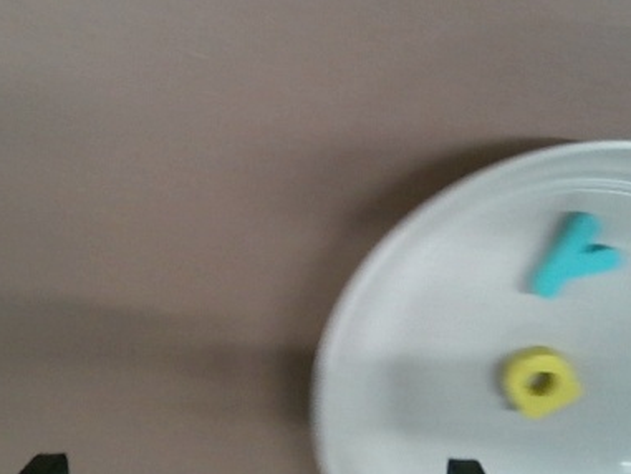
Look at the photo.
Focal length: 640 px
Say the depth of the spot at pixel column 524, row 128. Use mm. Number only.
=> 232
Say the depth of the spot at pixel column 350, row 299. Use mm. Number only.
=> 224
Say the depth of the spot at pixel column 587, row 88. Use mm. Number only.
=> 228
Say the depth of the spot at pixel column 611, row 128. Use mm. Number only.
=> 232
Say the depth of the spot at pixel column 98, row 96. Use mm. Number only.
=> 230
